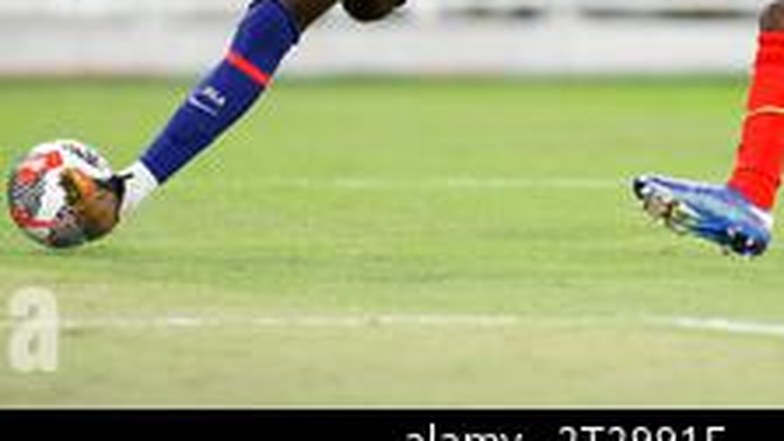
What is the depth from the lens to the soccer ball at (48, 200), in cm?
1160.2
